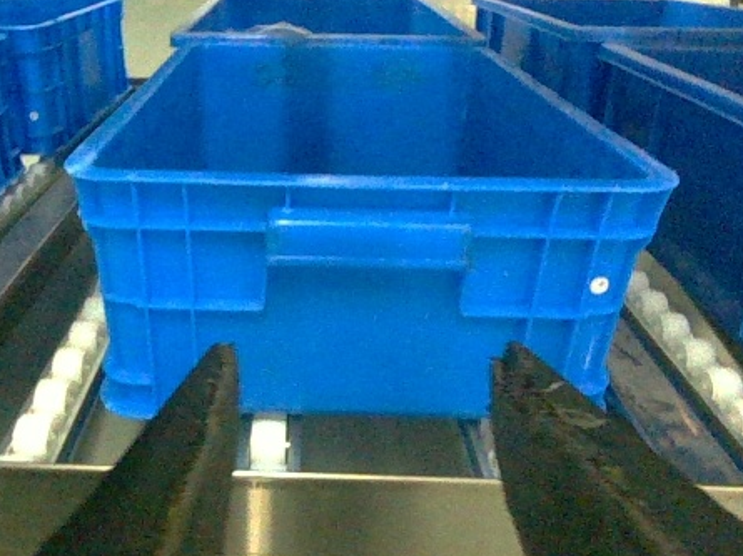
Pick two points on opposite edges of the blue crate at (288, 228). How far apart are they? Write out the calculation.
Real size ≈ 29.8 cm
Opposite edges: (87, 228), (653, 228)
Size in pixels = 653 - 87 = 566 px
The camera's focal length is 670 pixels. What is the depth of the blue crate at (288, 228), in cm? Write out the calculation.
Distance = focal length · real size / size in pixels = 670 · 29.8 / 566 = 35.3 cm
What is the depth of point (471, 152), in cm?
70.5
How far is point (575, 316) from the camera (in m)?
0.37
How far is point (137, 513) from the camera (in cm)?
6.8
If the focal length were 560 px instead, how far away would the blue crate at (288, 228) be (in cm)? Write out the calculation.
Distance = focal length · real size / size in pixels = 560 · 29.8 / 566 = 29.5 cm
